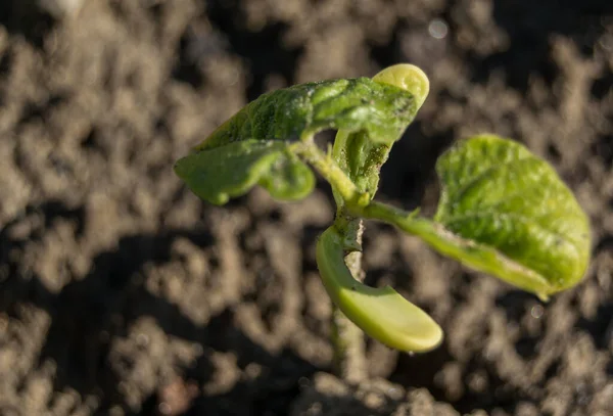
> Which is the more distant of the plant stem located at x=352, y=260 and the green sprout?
The plant stem
